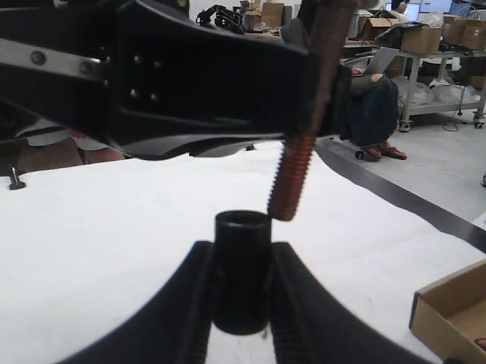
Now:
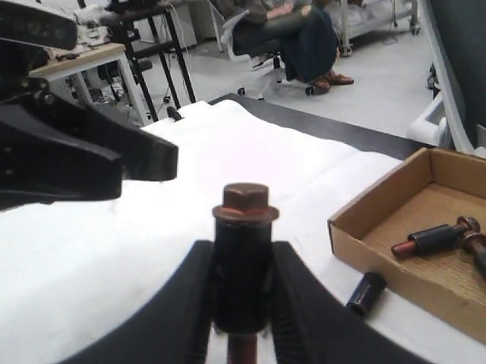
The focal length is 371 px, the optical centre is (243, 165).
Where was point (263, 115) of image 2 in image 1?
[334, 166]
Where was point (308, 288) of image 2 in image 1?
on the gripper
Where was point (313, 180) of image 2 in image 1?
[387, 245]
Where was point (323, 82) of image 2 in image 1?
[376, 150]
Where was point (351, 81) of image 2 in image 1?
[404, 157]
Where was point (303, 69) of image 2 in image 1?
[359, 132]
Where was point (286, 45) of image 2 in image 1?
[348, 105]
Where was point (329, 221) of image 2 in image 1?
[417, 294]
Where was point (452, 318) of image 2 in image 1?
out of view
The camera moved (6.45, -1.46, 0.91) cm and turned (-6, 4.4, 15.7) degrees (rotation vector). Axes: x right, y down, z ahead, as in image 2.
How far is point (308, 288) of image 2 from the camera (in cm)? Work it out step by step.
In image 1: it moves with the camera, so can't triangulate
Depth by eye ≈ 8.7 cm
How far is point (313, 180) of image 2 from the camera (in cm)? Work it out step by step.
In image 1: (387, 245)
Lens distortion: small
With the camera's turn undone = (387, 245) rotated by (6, -4.4, -15.7) degrees = (364, 168)
Shift in x = 364 − 313 = 51 px
Pixels from centre = 364 − 243 = 121 px
Depth = (focal length × move right − pixels from centre × move ahead) / shift = (371 × 6.45 − 121 × 0.91) / 51 = (2392.95 − 110.11) / 51 = 2282.84 / 51 = 44.8 cm
